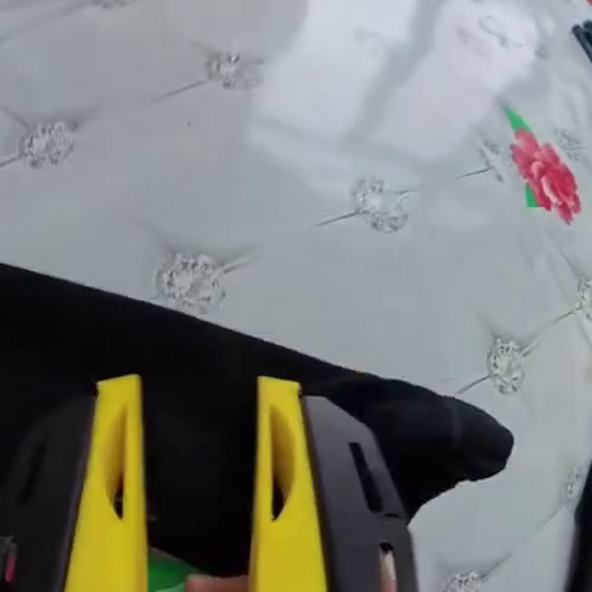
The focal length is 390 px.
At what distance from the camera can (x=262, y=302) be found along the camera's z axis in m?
0.196

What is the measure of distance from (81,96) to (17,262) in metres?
0.112

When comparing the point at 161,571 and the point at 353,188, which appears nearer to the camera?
the point at 161,571

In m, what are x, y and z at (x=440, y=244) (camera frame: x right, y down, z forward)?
(0.086, -0.032, 0.238)

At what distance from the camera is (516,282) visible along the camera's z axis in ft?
0.822

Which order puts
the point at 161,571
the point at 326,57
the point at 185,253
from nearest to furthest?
1. the point at 161,571
2. the point at 185,253
3. the point at 326,57

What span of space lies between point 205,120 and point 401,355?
6.58 inches

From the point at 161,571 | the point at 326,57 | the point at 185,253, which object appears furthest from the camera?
the point at 326,57

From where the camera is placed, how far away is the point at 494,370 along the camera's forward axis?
22.7cm

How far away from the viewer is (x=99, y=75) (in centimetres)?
21.2

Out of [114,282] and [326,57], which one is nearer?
[114,282]

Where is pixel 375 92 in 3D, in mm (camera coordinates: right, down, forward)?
(59, -137, 260)

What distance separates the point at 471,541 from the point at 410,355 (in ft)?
0.376

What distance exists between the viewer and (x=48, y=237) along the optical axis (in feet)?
0.577

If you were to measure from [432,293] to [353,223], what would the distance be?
0.058 m

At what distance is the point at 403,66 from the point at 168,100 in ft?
0.571

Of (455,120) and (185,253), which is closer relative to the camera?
(185,253)

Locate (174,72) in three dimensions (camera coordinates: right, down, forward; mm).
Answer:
(-65, -142, 224)

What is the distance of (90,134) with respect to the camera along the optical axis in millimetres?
198

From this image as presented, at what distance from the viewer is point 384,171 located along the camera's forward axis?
241 millimetres

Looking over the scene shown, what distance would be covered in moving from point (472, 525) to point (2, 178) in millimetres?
332

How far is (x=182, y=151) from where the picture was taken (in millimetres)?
208

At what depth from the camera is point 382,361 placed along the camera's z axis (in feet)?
0.676
